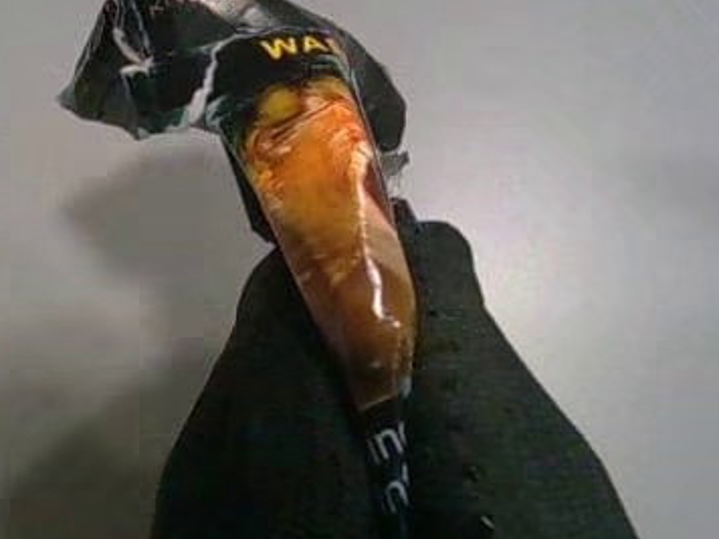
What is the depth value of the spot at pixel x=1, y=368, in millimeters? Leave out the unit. 147
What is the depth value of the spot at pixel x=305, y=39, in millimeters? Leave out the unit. 78
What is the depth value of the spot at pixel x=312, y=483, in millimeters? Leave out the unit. 62
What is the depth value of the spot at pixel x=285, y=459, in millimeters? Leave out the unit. 63
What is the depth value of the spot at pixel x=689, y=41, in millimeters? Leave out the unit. 220
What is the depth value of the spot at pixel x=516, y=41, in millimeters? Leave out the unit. 217
